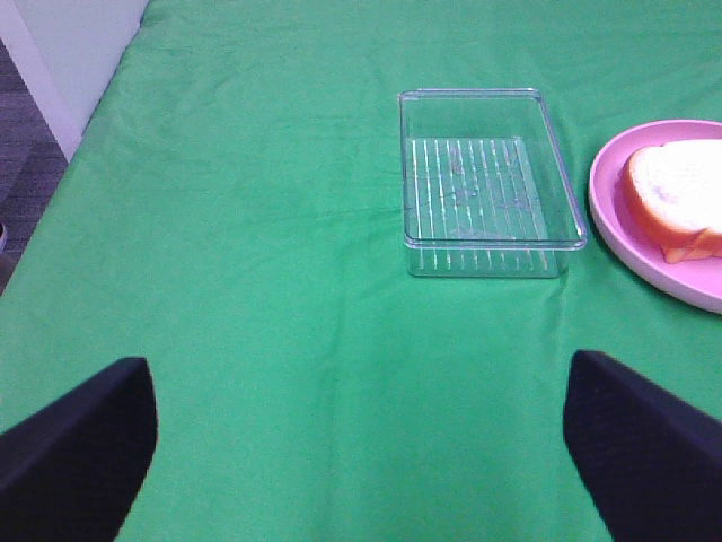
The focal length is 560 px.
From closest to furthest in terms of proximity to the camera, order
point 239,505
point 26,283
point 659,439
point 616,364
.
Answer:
point 659,439, point 616,364, point 239,505, point 26,283

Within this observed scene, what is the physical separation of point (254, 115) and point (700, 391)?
45.9cm

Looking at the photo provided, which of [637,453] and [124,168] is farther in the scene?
[124,168]

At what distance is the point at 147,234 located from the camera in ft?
1.57

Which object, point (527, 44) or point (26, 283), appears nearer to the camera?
point (26, 283)

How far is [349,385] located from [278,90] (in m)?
0.35

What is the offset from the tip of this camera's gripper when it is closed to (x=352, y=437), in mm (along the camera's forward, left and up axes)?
(245, 4, -93)

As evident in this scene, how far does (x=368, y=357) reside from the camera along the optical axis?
1.319 feet

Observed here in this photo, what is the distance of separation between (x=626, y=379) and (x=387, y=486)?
0.28 meters

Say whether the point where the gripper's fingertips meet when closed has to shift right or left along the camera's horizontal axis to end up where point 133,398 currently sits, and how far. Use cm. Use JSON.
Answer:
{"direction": "left", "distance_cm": 4.4}

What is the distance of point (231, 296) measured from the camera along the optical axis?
43.6 cm

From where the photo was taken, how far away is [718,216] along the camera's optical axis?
44.8cm

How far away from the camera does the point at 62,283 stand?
17.56 inches

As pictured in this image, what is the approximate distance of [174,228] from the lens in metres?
0.48

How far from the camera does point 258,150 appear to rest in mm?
546

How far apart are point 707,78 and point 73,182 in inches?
26.17

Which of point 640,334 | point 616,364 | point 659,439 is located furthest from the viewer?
point 640,334

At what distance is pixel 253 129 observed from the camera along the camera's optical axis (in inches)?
22.32

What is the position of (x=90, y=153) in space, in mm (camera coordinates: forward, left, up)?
(547, 261, 91)

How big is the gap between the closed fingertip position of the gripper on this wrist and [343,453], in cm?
25.9

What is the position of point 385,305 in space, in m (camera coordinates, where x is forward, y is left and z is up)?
(0.430, -0.021, -0.046)

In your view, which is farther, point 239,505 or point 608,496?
point 239,505

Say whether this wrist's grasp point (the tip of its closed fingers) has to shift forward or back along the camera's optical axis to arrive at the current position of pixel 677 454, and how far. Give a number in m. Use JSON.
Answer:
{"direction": "back", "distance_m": 0.037}

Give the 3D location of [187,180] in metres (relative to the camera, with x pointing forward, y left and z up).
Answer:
(0.521, 0.159, 0.062)

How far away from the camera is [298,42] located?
67.2 cm

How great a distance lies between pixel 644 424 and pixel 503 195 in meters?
0.42

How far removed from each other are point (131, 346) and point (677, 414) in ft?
1.28
